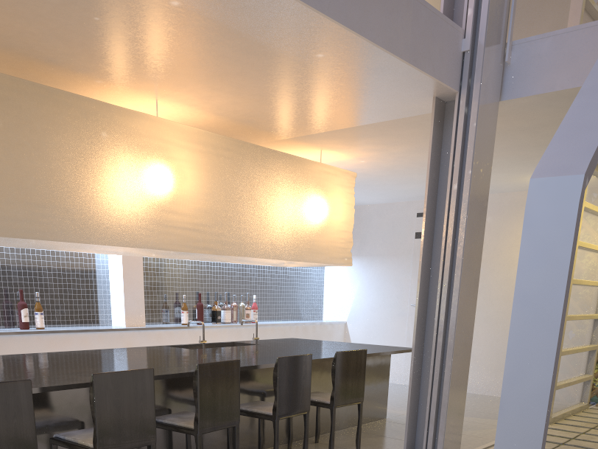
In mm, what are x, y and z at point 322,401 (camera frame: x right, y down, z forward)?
(96, 631, 2271)

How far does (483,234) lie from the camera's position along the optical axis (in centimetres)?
225

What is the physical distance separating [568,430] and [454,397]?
115 centimetres

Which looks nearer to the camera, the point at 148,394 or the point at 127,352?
the point at 148,394

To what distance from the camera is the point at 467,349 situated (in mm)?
2192

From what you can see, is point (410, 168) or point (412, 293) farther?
point (412, 293)

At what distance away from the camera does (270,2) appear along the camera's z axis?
5.40 ft

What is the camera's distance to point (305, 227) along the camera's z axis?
290 cm

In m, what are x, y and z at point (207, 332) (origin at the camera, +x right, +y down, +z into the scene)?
(-0.54, 0.59, 3.65)

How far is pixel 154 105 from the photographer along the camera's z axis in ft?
7.96

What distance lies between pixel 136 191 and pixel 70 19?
0.58 metres

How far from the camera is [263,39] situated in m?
1.85

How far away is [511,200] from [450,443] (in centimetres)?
225

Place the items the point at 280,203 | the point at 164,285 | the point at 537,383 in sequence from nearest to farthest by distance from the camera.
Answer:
the point at 537,383 < the point at 280,203 < the point at 164,285

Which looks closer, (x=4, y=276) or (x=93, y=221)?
(x=93, y=221)

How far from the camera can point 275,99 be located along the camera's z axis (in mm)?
2345

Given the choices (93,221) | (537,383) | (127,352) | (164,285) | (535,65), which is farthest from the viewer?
(164,285)

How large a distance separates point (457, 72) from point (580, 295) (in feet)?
5.51

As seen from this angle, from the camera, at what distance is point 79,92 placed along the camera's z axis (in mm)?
2304

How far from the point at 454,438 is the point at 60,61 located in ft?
5.61

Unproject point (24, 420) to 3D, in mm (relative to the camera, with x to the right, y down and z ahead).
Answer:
(-627, 413, 1317)

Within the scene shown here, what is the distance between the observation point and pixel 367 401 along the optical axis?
115 inches

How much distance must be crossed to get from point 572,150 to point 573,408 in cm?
348
